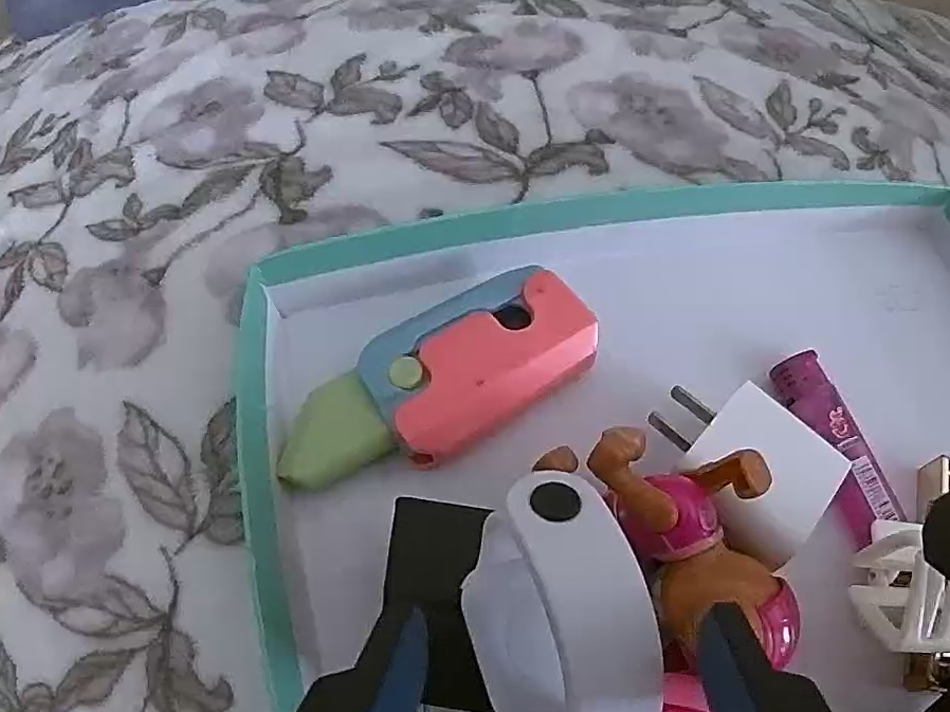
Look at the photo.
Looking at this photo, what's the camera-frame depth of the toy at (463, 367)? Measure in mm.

184 mm

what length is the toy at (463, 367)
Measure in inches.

4.1 in

